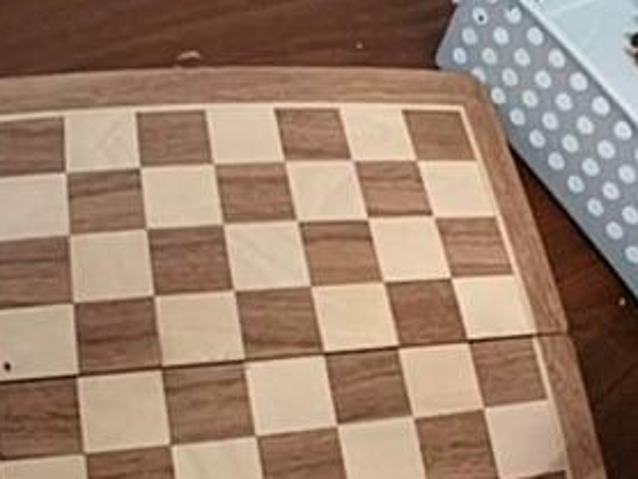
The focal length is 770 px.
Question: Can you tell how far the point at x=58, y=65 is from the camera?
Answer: Approximately 0.361 meters

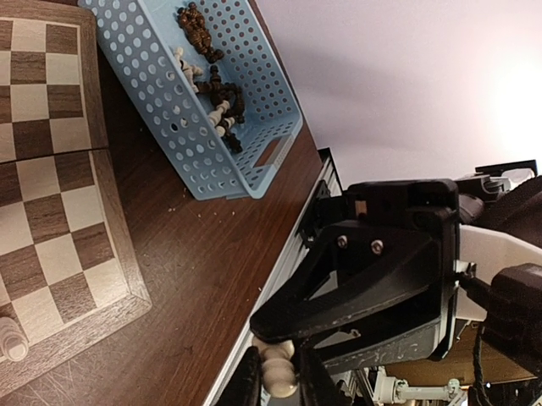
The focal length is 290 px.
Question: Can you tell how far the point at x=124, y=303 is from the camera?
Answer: Approximately 0.200 meters

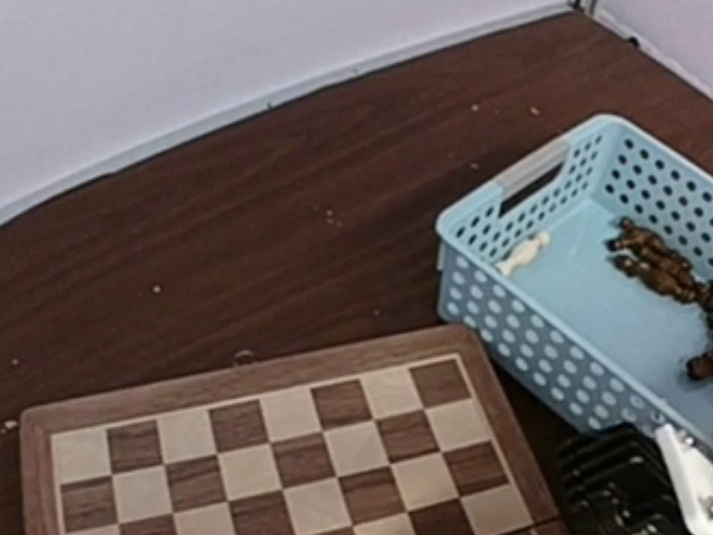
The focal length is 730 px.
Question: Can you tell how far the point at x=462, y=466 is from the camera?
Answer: Approximately 0.395 meters

